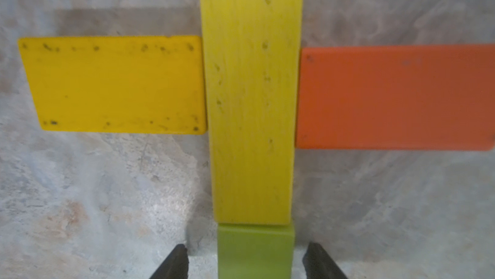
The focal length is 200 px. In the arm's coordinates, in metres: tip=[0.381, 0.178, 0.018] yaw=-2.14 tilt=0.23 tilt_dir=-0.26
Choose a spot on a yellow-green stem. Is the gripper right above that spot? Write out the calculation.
Yellow-green stem: at (256, 265)
Where the gripper would land: (248, 252)
Gap right in the picture ~ 0.005 m
Gap up in the picture ~ 0.008 m, ignoring height (the point only appears below the landing spot because of the viewpoint)
Picture right, in the arm's axes = (cos(yaw), sin(yaw)) = (cos(-2.14), sin(-2.14)) = (-0.539, -0.842)
Picture up, in the arm's axes = (-sin(yaw), cos(yaw)) = (0.842, -0.539)
Move = gap right * picture right + gap up * picture up = 0.005 * (-0.539, -0.842) + 0.008 * (0.842, -0.539) = (0.004, -0.009) m
Goal = tip + move = (0.381, 0.178) + (0.004, -0.009) = (0.385, 0.169) m
Length of the move = sqrt(0.004**2 + (-0.009)**2) = 0.010 m
Lined up (within 0.02 m)? 0.010 < 0.02, so yes
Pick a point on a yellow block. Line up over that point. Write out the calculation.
Yellow block: at (115, 84)
Where the gripper would land: (248, 252)
Gap right in the picture ~ -0.043 m
Gap up in the picture ~ 0.071 m
Picture right, in the arm's axes = (cos(yaw), sin(yaw)) = (cos(-2.14), sin(-2.14)) = (-0.539, -0.842)
Picture up, in the arm's axes = (-sin(yaw), cos(yaw)) = (0.842, -0.539)
Move = gap right * picture right + gap up * picture up = -0.043 * (-0.539, -0.842) + 0.071 * (0.842, -0.539) = (0.083, -0.002) m
Goal = tip + move = (0.381, 0.178) + (0.083, -0.002) = (0.464, 0.176) m
Length of the move = sqrt(0.083**2 + (-0.002)**2) = 0.083 m
Already lined up (within 0.02 m)? 0.083 >= 0.02, so no
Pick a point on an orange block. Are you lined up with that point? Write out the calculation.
Orange block: at (403, 96)
Where the gripper would land: (248, 252)
Gap right in the picture ~ 0.048 m
Gap up in the picture ~ 0.068 m
Picture right, in the arm's axes = (cos(yaw), sin(yaw)) = (cos(-2.14), sin(-2.14)) = (-0.539, -0.842)
Picture up, in the arm's axes = (-sin(yaw), cos(yaw)) = (0.842, -0.539)
Move = gap right * picture right + gap up * picture up = 0.048 * (-0.539, -0.842) + 0.068 * (0.842, -0.539) = (0.031, -0.077) m
Goal = tip + move = (0.381, 0.178) + (0.031, -0.077) = (0.412, 0.101) m
Length of the move = sqrt(0.031**2 + (-0.077)**2) = 0.083 m
Lined up (within 0.02 m)? 0.083 >= 0.02, so no
